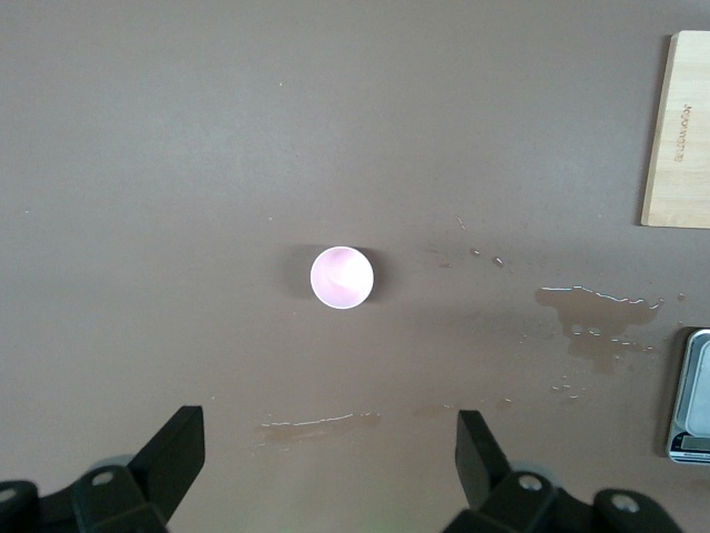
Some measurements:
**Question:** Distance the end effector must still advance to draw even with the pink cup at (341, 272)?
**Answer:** about 41.8 centimetres

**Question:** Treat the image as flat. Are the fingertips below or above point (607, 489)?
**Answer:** above

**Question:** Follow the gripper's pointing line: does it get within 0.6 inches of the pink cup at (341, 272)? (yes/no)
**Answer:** no

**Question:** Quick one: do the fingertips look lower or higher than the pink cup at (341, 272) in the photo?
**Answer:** lower

